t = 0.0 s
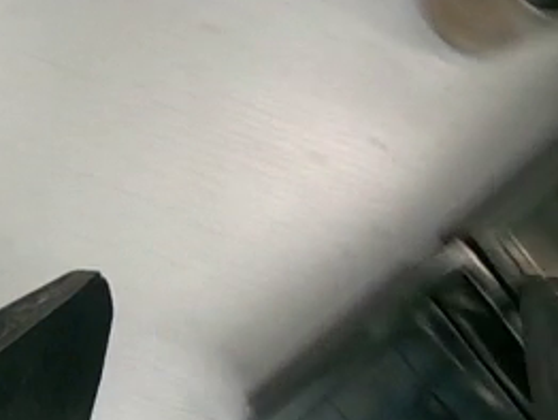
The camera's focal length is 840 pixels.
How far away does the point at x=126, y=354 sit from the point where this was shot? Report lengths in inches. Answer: about 15.2 inches
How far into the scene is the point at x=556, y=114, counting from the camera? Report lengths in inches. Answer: about 16.2 inches
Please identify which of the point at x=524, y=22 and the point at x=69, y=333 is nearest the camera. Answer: the point at x=69, y=333
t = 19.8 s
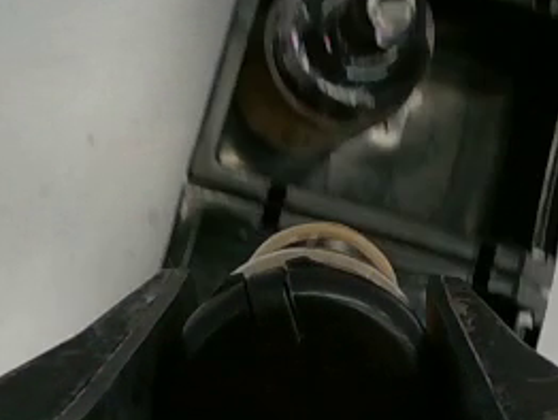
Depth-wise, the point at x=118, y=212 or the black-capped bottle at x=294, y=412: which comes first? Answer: the black-capped bottle at x=294, y=412
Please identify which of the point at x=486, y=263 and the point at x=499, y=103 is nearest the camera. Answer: the point at x=486, y=263
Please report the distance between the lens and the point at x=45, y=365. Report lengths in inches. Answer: about 4.0 inches
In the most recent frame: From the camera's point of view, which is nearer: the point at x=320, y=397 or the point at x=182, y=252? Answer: the point at x=320, y=397
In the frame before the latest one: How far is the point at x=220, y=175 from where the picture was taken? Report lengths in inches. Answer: about 15.4 inches
